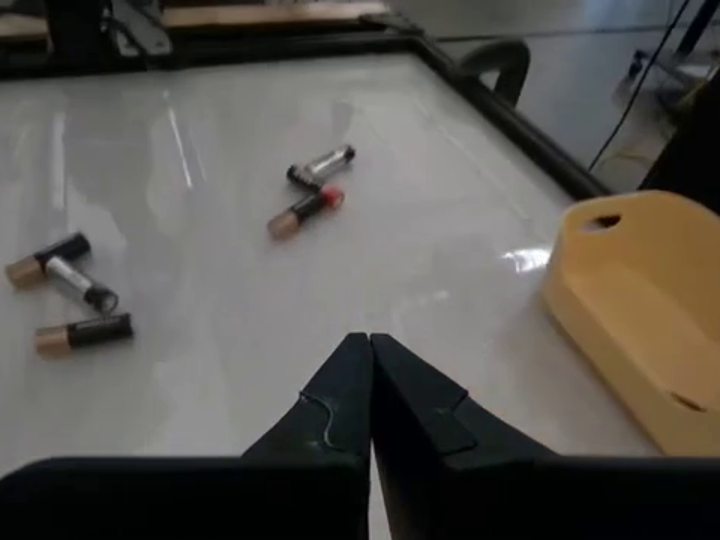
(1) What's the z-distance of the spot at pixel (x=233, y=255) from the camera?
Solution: approximately 0.318 m
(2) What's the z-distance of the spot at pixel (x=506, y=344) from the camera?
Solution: approximately 0.298 m
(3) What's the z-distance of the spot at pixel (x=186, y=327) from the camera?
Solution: approximately 0.273 m
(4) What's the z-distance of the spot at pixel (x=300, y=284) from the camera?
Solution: approximately 0.308 m
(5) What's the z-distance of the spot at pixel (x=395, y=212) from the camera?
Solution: approximately 0.372 m
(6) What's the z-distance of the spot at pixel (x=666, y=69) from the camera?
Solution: approximately 2.584 m
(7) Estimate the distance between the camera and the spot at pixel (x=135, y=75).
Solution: approximately 0.473 m
